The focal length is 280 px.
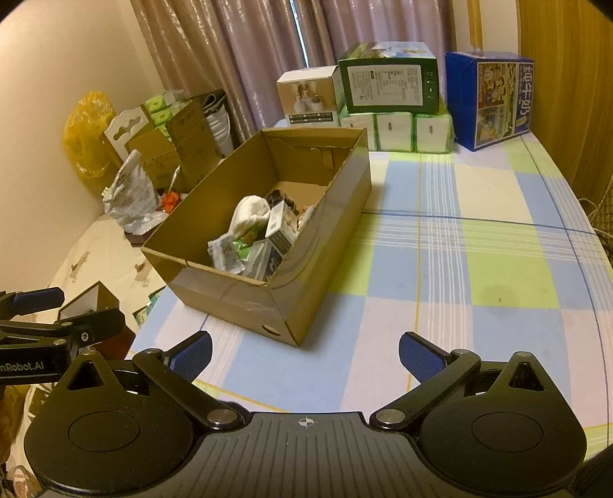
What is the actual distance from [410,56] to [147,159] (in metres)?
1.174

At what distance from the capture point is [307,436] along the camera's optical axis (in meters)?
0.052

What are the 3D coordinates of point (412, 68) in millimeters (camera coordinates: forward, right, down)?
(444, 213, -391)

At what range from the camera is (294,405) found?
30.2 centimetres

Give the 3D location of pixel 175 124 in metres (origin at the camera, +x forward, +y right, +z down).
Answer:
(1.086, -0.590, -0.633)

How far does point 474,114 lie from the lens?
486 mm

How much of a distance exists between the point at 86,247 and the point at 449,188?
163.4 centimetres

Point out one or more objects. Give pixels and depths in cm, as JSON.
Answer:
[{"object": "white carton", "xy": [282, 228], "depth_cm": 38.1}, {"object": "open cardboard box", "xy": [318, 253], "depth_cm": 34.3}]

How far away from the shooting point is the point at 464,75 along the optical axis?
0.443m

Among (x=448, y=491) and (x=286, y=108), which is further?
(x=286, y=108)

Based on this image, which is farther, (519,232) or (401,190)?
(401,190)

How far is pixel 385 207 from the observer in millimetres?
492

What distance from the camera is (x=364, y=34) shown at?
1122 mm

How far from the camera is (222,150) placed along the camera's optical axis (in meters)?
1.593

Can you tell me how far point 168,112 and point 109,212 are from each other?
642 mm

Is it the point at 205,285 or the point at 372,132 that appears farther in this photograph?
the point at 372,132

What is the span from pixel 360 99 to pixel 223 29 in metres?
1.347

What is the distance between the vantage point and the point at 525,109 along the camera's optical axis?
0.514 meters
